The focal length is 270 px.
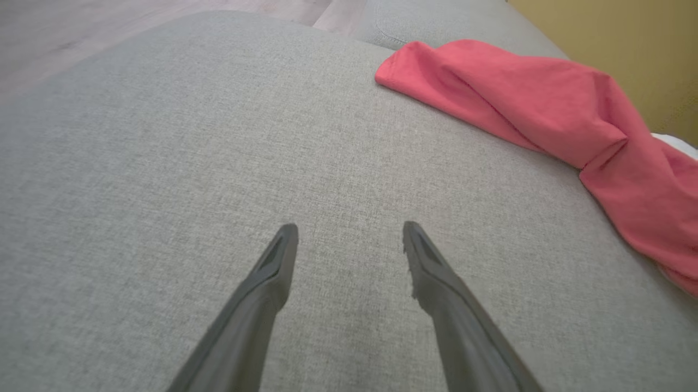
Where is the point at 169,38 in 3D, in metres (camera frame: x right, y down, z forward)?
(-0.173, -0.164, 0.250)

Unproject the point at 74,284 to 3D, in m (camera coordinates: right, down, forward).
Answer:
(-0.116, 0.032, 0.107)

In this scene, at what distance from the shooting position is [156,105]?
0.178 meters

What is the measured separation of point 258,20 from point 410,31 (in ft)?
0.999

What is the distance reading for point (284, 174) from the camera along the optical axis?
0.517ft

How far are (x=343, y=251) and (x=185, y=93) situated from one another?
16.6 centimetres

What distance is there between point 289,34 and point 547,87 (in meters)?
0.263

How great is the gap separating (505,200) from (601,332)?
0.295 feet

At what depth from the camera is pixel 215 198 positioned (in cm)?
14.0

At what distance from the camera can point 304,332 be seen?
114 mm

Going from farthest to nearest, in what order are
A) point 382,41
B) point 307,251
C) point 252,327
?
point 382,41, point 307,251, point 252,327

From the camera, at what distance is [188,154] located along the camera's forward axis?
6.10 inches

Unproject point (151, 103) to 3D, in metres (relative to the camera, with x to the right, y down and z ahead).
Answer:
(-0.136, -0.072, 0.179)

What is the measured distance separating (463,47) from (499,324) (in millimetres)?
225

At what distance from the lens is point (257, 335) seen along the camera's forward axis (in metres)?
0.068

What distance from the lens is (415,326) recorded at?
123mm

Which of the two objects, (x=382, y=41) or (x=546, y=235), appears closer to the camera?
(x=546, y=235)

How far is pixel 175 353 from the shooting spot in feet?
0.334

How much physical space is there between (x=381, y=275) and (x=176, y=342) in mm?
92

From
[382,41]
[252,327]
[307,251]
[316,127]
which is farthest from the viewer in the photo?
[382,41]

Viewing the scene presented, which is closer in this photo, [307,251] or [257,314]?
[257,314]

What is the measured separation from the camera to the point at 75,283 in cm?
10.7

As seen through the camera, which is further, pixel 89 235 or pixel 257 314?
pixel 89 235
